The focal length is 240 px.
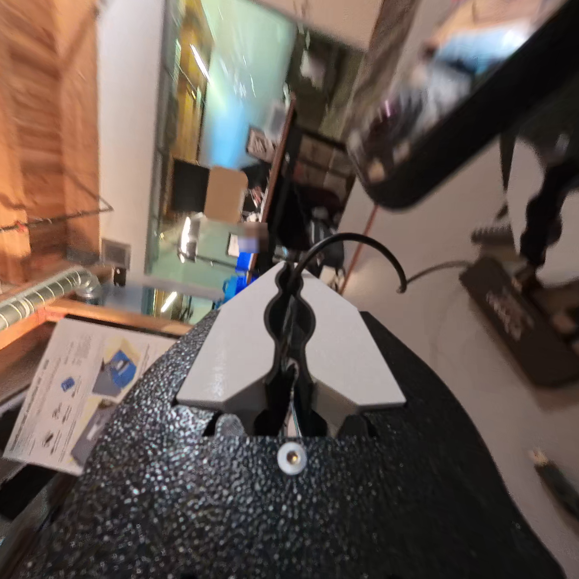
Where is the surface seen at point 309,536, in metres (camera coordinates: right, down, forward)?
(0.003, 0.041, 0.040)

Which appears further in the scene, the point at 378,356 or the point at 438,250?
the point at 438,250

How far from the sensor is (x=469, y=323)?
0.234 metres

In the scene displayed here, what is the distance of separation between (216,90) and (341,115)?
1.798m

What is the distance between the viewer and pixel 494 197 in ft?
0.787

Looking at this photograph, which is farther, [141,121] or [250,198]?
[141,121]

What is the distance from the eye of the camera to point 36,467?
0.603 metres

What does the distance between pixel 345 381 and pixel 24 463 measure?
93.2 centimetres

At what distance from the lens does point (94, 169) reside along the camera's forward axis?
10.571 ft

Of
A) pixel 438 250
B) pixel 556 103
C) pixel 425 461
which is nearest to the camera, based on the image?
pixel 425 461

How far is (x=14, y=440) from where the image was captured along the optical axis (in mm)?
488

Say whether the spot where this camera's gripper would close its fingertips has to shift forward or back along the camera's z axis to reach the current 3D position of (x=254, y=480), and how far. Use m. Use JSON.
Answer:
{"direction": "back", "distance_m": 0.106}

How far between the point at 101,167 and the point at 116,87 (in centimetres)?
97.7

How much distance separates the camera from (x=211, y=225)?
3.905 metres

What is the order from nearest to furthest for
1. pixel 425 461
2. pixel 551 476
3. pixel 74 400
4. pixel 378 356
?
pixel 425 461 < pixel 378 356 < pixel 551 476 < pixel 74 400

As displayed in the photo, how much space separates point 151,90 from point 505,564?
4287 mm

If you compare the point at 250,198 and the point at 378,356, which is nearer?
the point at 378,356

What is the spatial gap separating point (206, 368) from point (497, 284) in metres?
0.242

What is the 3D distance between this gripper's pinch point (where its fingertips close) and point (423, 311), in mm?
220

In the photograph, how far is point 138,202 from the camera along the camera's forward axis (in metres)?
3.506

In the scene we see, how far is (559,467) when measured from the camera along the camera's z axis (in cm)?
15.5

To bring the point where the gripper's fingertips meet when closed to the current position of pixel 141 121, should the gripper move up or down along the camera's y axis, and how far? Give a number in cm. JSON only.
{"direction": "up", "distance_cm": 214.8}

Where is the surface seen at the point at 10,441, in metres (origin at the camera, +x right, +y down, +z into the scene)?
(-0.561, 0.305, 0.488)

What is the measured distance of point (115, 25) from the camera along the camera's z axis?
2759 mm

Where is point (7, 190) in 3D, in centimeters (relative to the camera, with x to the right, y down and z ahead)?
(-254.6, -89.9, 219.7)

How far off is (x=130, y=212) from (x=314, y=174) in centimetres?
276.6

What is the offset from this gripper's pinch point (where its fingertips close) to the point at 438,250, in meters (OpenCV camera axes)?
(0.180, -0.032, 0.142)
